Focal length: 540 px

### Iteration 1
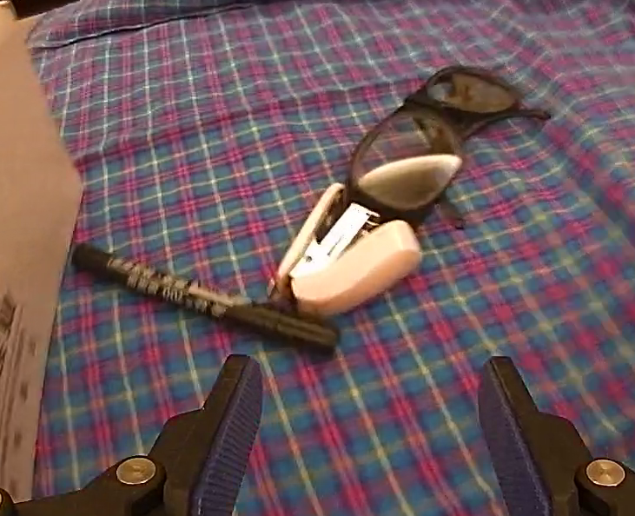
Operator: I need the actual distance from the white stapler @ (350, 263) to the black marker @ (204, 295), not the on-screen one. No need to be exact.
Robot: 3 inches
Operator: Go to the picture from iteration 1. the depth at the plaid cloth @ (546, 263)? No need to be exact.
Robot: 10 inches

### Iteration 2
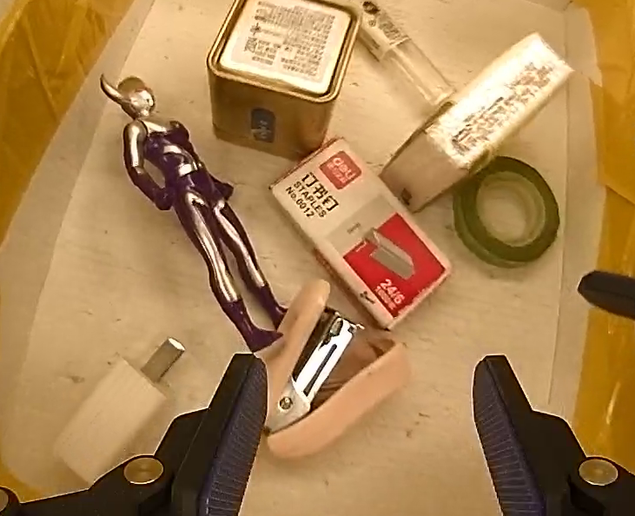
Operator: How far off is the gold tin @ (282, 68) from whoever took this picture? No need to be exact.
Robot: 7 inches
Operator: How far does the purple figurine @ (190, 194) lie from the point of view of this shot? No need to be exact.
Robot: 8 inches
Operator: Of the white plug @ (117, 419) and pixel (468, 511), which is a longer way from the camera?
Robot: pixel (468, 511)
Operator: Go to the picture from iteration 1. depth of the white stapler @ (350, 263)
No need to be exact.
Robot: 9 inches

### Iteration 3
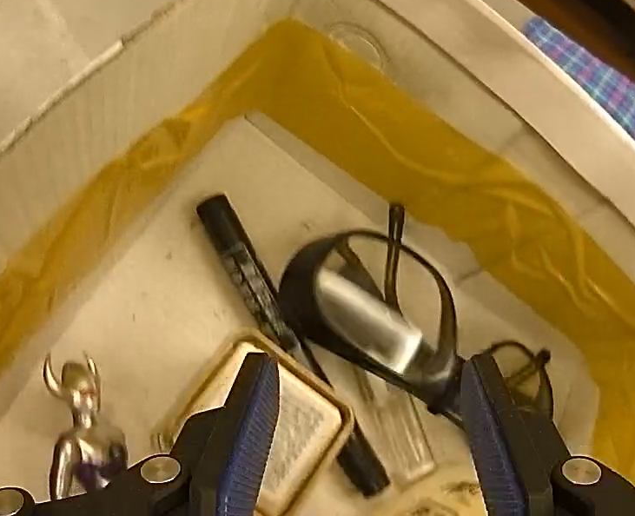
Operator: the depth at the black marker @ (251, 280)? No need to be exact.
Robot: 8 inches
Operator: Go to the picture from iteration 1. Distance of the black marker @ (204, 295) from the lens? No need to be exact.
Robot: 9 inches
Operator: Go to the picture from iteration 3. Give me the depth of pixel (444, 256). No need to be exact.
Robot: 9 inches
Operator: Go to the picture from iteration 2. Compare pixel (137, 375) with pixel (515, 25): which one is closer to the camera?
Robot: pixel (137, 375)
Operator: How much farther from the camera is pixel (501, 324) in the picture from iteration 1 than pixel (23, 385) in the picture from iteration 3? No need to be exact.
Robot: 2 inches
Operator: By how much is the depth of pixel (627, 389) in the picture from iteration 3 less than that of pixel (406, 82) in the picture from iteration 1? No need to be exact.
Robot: 4 inches
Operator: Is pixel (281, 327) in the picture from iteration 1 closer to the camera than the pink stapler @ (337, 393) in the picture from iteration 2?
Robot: no
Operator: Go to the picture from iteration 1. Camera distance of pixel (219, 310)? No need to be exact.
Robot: 9 inches
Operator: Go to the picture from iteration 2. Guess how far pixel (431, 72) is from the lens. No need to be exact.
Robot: 10 inches
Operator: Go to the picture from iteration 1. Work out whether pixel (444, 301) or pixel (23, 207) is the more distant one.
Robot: pixel (444, 301)
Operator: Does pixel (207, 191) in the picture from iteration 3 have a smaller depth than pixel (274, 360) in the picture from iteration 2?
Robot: no
